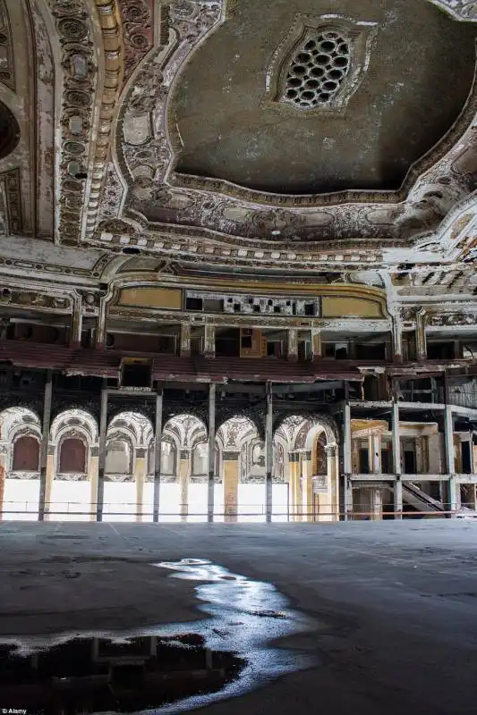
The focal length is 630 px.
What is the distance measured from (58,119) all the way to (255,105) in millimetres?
5279

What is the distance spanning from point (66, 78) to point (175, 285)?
39.4ft

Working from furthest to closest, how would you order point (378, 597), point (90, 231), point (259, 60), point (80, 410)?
point (80, 410) > point (90, 231) > point (259, 60) > point (378, 597)

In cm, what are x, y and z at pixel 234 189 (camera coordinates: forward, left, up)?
(1852, 10, 492)

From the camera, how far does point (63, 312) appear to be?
22750mm

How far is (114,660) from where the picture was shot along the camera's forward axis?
2887mm

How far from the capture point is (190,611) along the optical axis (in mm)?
4160

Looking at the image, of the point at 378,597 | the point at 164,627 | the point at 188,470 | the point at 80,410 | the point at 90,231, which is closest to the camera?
the point at 164,627

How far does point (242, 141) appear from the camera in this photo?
57.5 ft

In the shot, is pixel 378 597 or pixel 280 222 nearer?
pixel 378 597

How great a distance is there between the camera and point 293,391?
25.1 meters

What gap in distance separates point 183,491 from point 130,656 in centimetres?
3163

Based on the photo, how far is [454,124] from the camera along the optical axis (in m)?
15.7

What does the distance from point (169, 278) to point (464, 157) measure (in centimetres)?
1119

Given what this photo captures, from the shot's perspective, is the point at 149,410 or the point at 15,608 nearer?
the point at 15,608

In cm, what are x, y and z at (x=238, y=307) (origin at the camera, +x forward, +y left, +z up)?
(2462, 0, 196)

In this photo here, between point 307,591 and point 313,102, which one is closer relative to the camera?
point 307,591

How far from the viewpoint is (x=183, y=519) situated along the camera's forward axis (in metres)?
31.8

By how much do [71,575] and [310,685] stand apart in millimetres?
4015

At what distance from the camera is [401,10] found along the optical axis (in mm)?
13836

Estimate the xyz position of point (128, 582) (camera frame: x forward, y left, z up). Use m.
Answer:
(5.54, 0.96, -1.96)

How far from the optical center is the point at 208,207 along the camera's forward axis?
19.2 metres

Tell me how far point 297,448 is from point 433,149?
60.9ft
